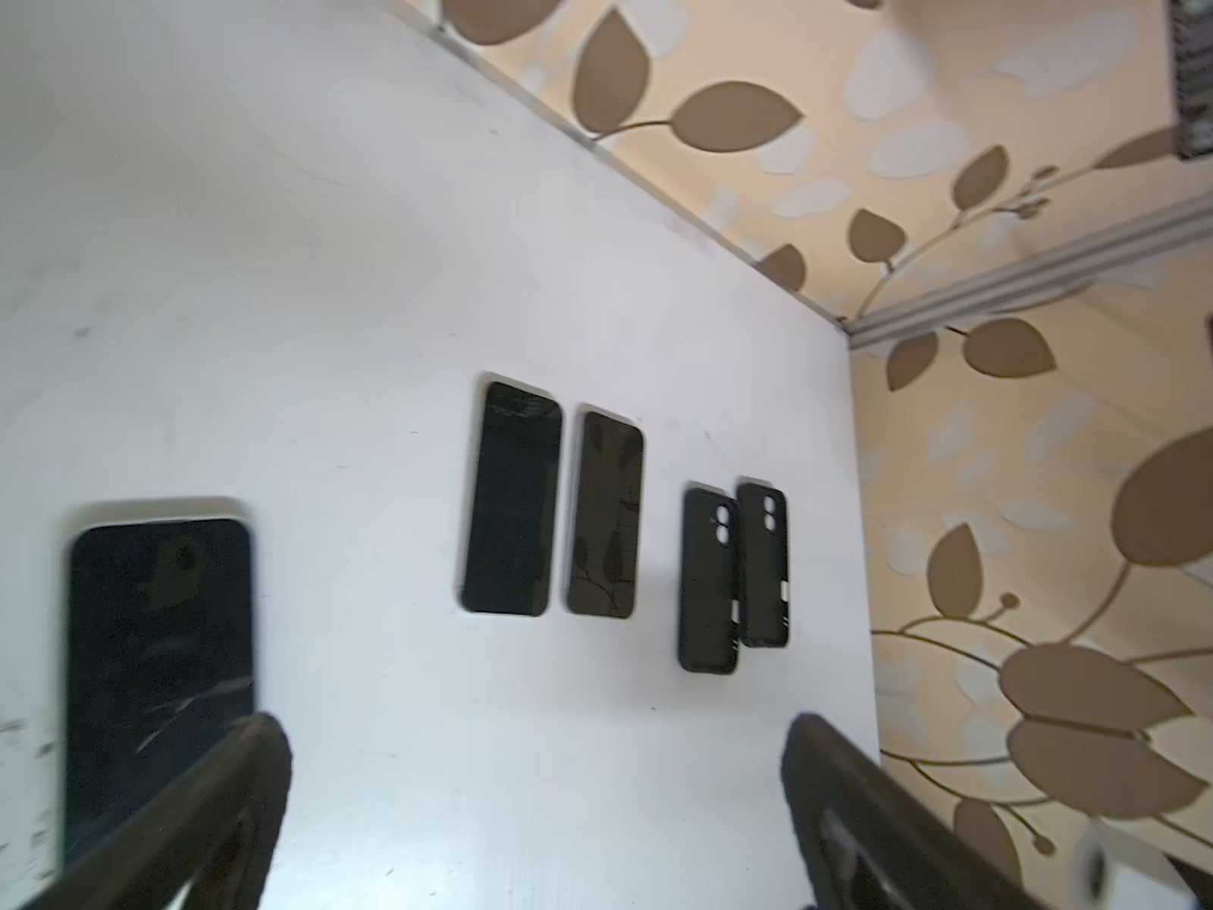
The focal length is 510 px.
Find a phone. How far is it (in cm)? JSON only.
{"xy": [517, 475], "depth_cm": 35.5}
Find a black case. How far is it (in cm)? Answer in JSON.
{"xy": [760, 544], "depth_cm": 51.6}
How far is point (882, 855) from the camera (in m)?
0.068
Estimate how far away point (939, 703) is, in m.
0.623
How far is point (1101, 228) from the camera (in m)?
0.556
